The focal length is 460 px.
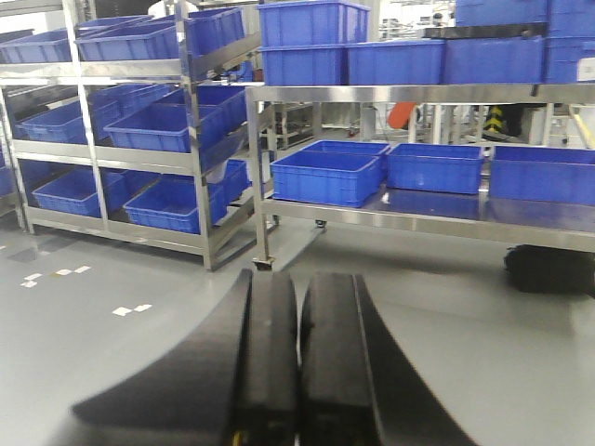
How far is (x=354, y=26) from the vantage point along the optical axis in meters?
1.79

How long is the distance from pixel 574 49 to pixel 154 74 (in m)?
1.56

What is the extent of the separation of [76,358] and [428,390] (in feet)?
5.74

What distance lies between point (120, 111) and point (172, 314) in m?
1.20

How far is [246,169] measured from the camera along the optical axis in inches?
101.62

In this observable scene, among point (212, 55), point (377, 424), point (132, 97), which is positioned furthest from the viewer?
point (132, 97)

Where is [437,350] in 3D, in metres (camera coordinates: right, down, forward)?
(0.500, 0.502, 1.558)

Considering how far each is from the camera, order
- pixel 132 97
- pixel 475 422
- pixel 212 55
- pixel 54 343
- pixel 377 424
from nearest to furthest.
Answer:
pixel 377 424 < pixel 475 422 < pixel 54 343 < pixel 212 55 < pixel 132 97

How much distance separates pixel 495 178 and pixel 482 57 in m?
0.53

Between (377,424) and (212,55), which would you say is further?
(212,55)

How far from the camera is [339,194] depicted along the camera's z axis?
1886 millimetres

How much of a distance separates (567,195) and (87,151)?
6.868ft

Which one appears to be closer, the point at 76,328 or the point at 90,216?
the point at 76,328

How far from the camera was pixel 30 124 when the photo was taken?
231.1cm

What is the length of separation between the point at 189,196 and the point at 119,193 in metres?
0.36

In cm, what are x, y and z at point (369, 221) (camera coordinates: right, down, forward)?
(31.8, 7.9, 180.3)

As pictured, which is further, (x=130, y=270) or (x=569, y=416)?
(x=130, y=270)

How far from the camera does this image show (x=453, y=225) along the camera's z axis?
5.492 feet

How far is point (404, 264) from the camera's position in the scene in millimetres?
2158

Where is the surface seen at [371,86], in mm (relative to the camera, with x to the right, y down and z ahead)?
(299, -413, 1668)

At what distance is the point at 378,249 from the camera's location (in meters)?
2.33

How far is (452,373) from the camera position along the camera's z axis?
1.45 m

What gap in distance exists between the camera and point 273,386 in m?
0.08
